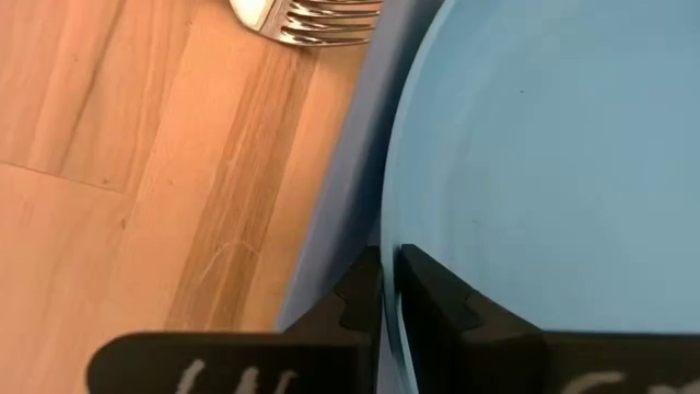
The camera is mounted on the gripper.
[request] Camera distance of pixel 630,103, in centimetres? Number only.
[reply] 13.0
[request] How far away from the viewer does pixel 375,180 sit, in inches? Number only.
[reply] 4.5
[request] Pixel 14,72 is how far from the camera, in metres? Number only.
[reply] 0.122
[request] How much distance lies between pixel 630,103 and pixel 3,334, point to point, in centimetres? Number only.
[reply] 23.5
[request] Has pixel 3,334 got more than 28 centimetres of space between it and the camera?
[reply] no
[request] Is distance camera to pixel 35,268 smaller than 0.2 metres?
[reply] yes
